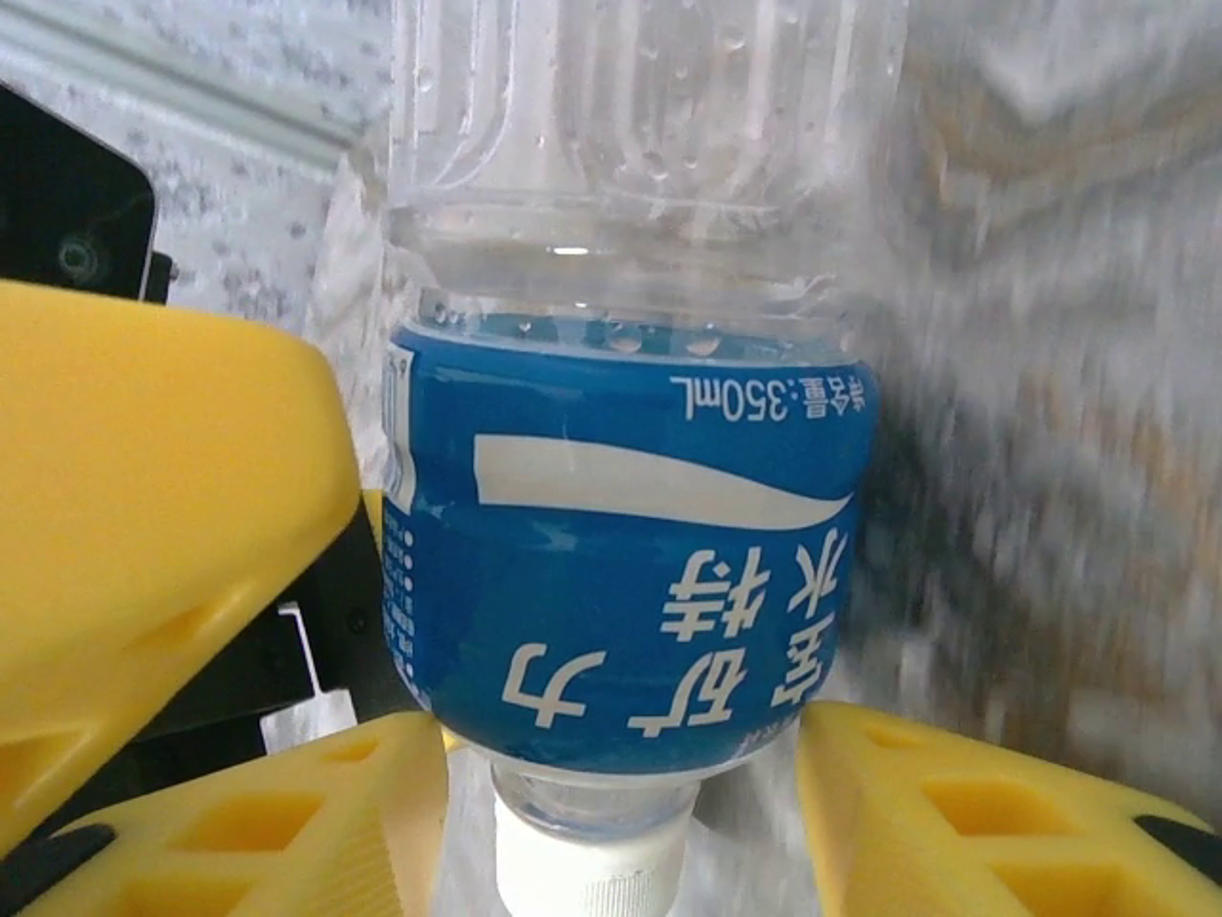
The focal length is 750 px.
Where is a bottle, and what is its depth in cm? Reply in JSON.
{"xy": [631, 402], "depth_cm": 7.2}
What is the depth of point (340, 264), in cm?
44.9
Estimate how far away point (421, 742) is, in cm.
8.4
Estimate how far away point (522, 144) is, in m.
0.085
